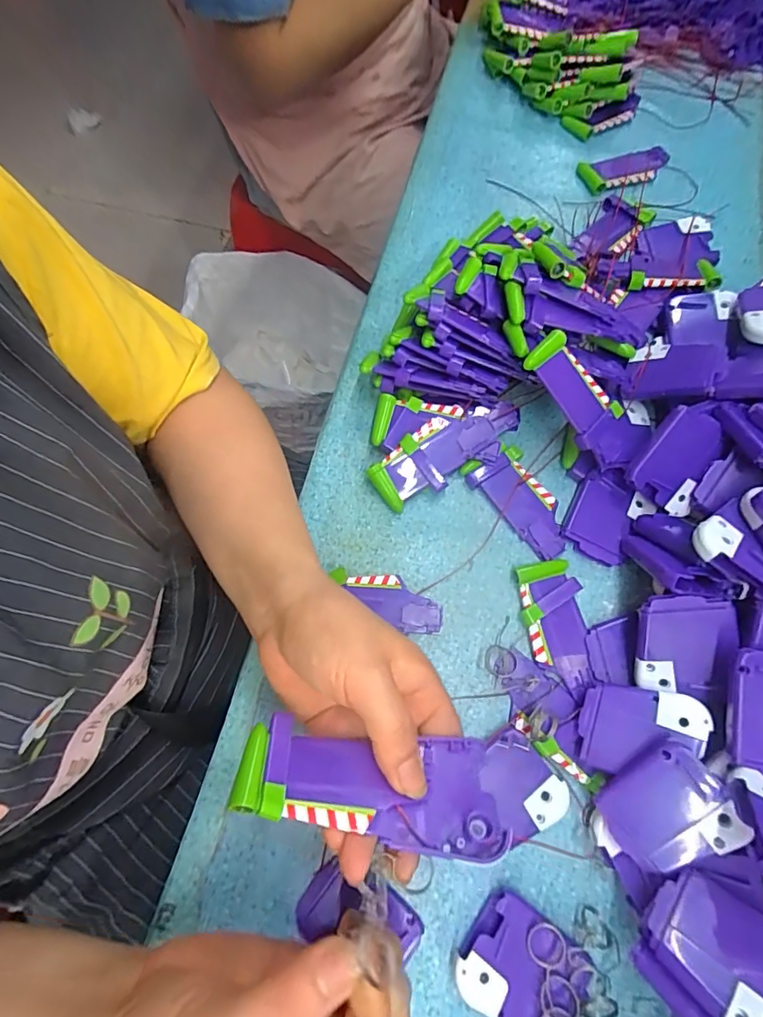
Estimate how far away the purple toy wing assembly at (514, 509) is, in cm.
34.6
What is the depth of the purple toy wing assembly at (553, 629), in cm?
31.6
